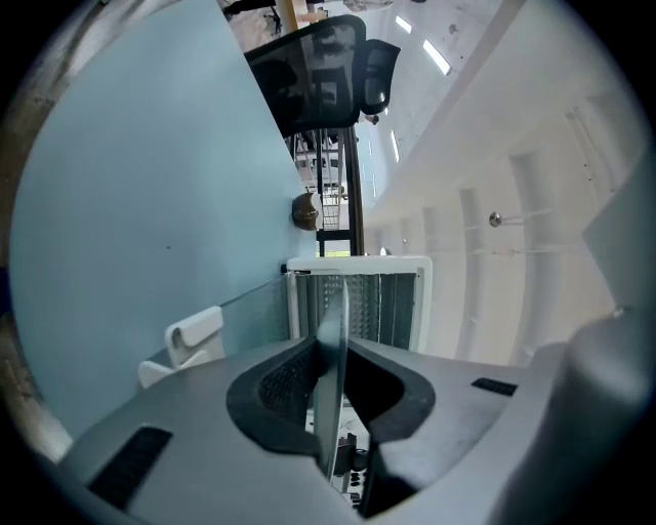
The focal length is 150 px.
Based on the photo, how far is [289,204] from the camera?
0.34m

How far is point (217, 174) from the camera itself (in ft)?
0.38

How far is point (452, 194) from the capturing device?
9.064ft

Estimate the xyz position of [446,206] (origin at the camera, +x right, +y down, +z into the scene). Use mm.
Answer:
(2841, -1346, 3015)

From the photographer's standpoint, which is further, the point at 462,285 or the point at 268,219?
the point at 462,285

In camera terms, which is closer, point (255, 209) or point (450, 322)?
point (255, 209)

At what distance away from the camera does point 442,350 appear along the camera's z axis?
3114mm

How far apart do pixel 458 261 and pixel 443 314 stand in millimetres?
1374

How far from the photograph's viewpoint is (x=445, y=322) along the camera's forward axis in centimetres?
315.7

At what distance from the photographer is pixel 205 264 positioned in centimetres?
10.8

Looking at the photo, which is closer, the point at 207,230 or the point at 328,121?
the point at 207,230

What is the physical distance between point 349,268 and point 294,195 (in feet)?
0.87

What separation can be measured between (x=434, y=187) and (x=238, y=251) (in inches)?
158.06

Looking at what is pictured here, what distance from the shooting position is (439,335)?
329.4 cm

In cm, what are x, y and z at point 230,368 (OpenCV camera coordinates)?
(-4.7, 5.1, 6.0)

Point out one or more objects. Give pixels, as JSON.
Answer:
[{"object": "oven", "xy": [359, 303]}]

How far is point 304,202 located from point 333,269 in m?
0.19

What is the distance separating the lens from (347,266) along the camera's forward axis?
0.24 metres
